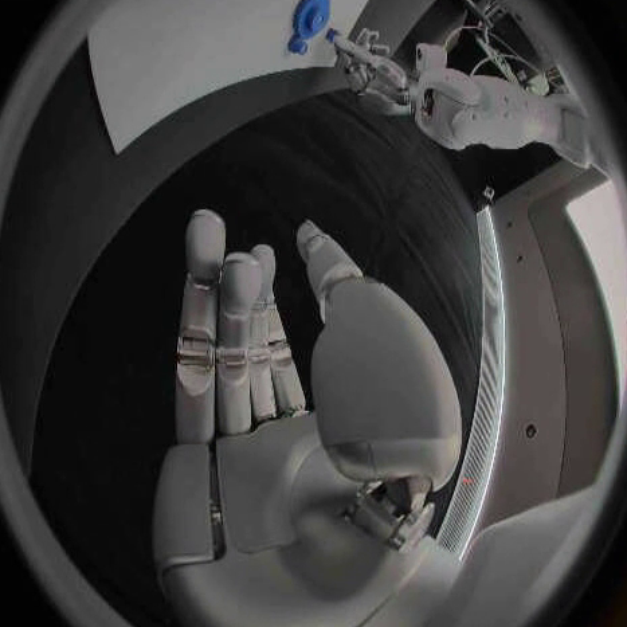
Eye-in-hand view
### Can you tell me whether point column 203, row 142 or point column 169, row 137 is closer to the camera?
point column 169, row 137

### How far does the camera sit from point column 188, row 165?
6.8 inches

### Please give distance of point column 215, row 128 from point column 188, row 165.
2.1 inches

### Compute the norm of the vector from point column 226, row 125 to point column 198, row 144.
1.8 inches

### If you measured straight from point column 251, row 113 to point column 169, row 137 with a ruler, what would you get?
5.4 inches

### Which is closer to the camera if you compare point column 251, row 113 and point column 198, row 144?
point column 198, row 144

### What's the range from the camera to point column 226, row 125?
7.0 inches

